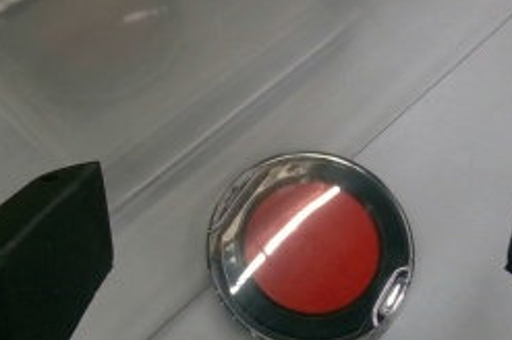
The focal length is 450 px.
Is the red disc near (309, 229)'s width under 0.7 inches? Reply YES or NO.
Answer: NO
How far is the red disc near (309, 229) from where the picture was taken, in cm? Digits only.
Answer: 13.5
